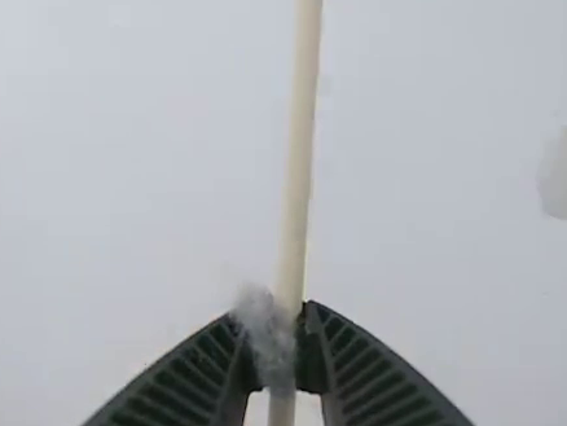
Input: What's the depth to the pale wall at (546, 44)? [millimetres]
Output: 375 mm
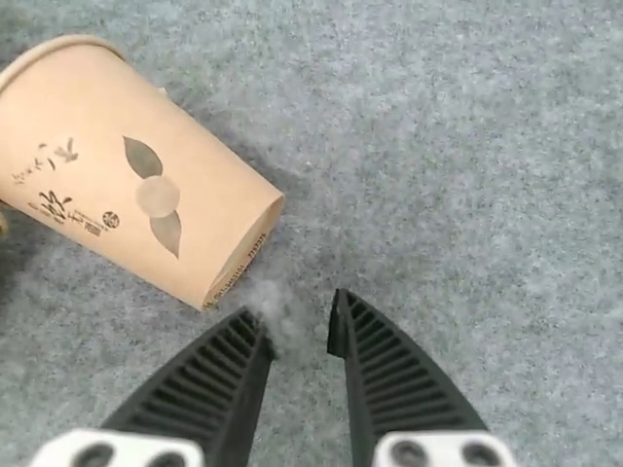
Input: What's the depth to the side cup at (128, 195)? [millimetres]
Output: 138 mm
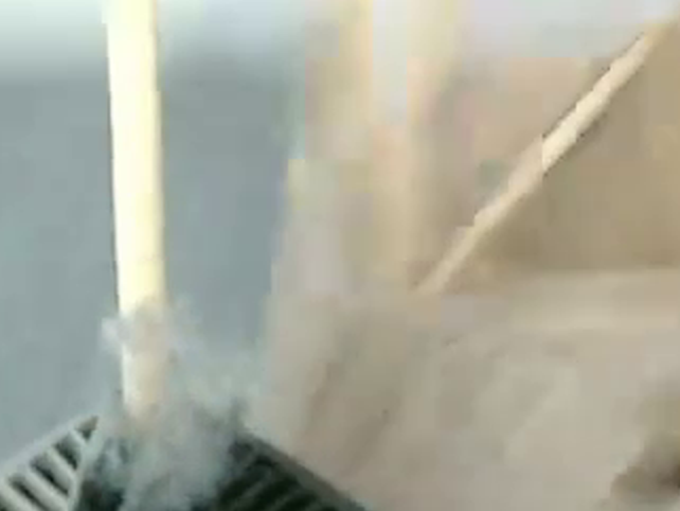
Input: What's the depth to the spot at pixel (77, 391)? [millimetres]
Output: 283 mm
